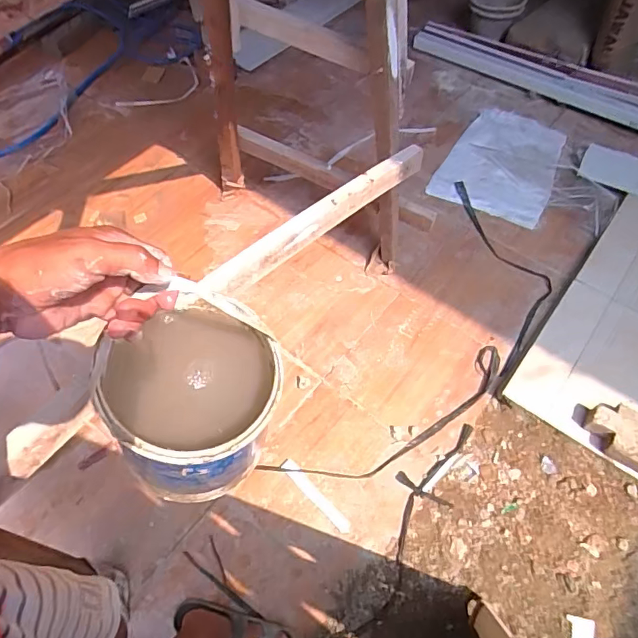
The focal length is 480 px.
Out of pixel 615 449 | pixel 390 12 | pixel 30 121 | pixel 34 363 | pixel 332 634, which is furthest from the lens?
pixel 30 121

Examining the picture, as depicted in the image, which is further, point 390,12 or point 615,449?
point 615,449

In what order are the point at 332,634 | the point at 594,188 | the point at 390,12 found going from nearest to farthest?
the point at 390,12 → the point at 332,634 → the point at 594,188

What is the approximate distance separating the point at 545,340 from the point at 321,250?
69.6cm

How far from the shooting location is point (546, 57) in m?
1.816

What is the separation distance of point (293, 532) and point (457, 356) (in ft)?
2.057

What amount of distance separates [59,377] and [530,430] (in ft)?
4.062

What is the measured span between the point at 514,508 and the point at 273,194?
3.934 feet

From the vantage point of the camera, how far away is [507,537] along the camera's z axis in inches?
41.68

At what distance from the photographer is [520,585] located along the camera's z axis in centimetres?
100.1

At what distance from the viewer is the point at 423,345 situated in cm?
134.5

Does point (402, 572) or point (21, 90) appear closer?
point (402, 572)

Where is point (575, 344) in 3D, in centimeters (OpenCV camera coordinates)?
(69.1, 6.8, 128.9)

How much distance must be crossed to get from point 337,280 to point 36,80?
1389 mm

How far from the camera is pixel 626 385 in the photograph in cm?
120.7

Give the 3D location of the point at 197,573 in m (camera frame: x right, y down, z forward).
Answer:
(-0.267, 0.557, 1.048)

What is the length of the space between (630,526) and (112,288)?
1.191 metres

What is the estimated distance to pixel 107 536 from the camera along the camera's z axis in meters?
1.087

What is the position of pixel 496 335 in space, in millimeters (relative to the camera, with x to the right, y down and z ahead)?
(499, 47, 1345)

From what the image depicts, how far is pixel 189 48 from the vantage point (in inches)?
79.70

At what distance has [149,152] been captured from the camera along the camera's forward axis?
5.505 feet

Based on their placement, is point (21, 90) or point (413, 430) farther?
point (21, 90)

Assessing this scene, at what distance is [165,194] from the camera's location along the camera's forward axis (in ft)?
5.214
